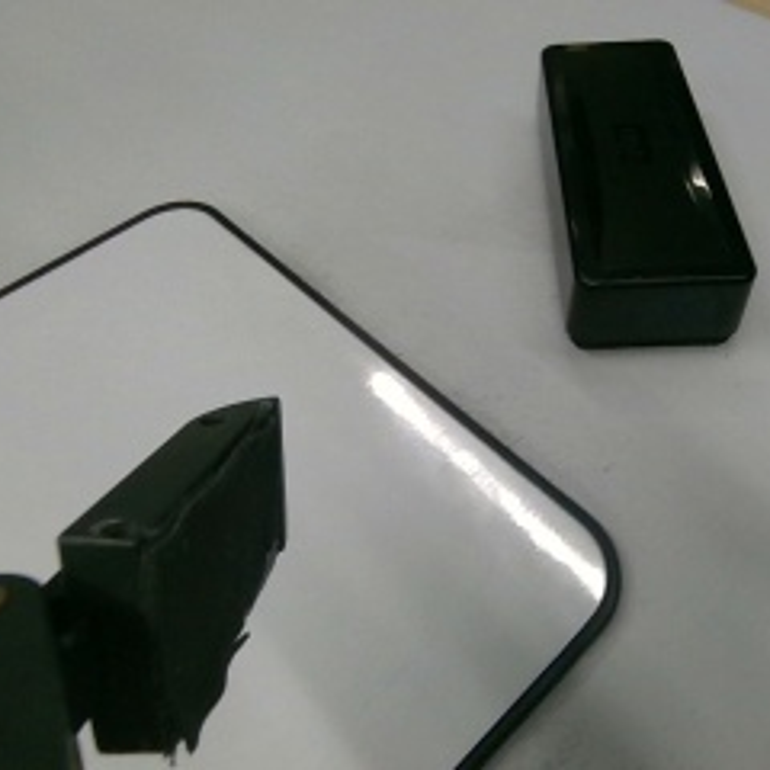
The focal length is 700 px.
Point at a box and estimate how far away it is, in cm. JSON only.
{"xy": [636, 178], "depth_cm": 20.6}
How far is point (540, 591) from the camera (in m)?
0.159
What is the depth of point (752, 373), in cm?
19.8
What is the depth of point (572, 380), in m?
0.199
